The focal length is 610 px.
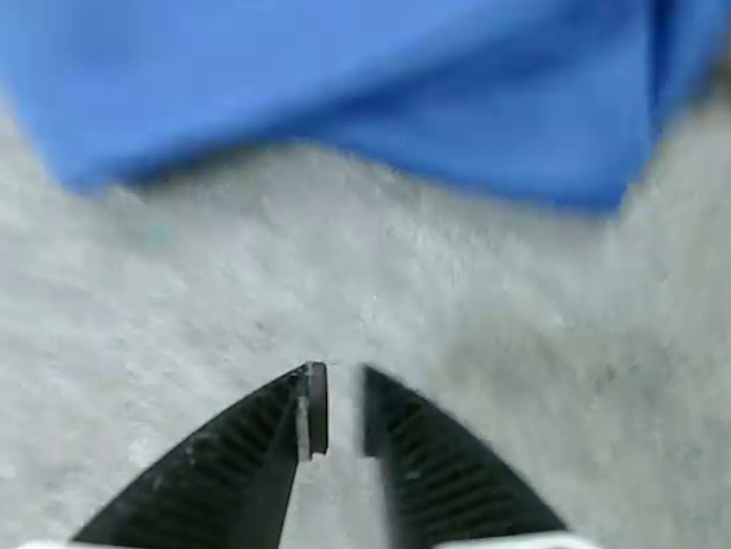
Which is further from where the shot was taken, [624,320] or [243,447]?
[624,320]

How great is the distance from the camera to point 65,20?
15.4cm

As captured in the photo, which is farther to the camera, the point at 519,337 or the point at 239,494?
the point at 519,337

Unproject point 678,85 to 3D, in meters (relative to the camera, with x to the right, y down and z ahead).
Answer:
(0.075, -0.045, 0.149)

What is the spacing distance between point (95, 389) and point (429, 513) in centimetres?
12.8

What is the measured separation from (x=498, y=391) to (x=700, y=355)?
2.42 inches

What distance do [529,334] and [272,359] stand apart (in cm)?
7.6

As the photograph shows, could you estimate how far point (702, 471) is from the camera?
191 millimetres

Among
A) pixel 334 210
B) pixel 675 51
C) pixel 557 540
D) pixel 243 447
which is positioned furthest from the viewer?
pixel 334 210

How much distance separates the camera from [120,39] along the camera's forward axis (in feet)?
0.505

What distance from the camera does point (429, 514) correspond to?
8.5cm

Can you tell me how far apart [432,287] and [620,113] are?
0.068 meters

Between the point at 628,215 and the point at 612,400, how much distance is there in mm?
55

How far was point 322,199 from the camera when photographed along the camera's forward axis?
176 mm

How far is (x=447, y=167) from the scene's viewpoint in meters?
0.162

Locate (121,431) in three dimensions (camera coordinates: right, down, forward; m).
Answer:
(-0.072, 0.046, 0.181)

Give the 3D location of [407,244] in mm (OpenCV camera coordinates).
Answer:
(12, -9, 179)

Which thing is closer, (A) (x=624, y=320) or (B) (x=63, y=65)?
(B) (x=63, y=65)

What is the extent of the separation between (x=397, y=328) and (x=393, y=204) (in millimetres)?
36

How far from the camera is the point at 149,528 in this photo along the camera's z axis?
0.081m

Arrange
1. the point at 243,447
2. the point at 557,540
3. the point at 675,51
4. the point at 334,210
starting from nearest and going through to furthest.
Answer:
the point at 557,540 → the point at 243,447 → the point at 675,51 → the point at 334,210

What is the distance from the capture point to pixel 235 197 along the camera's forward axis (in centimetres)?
17.4

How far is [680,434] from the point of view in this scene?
0.622 feet
